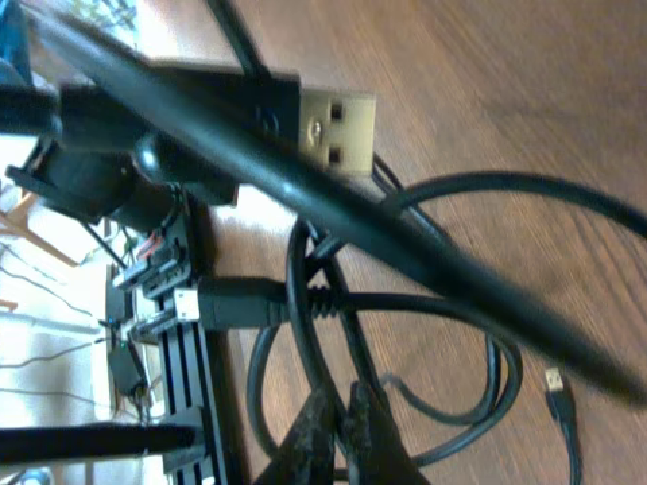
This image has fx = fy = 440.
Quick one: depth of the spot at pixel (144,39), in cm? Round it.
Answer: 71 centimeters
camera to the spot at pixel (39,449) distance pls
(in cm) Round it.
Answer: 27 centimeters
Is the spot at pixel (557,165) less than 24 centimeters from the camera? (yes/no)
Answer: no
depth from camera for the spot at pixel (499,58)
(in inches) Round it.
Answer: 15 inches
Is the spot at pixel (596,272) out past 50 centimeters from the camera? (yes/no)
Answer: no
